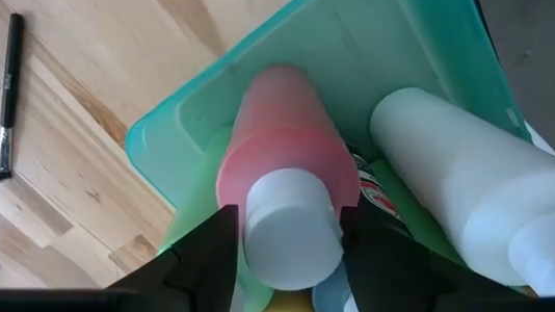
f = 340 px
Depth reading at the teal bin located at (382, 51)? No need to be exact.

9 in

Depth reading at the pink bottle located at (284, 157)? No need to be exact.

4 in

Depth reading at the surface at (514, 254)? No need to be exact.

4 in

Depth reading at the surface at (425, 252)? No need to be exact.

3 in

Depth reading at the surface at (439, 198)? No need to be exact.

6 in

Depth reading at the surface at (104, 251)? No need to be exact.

11 in

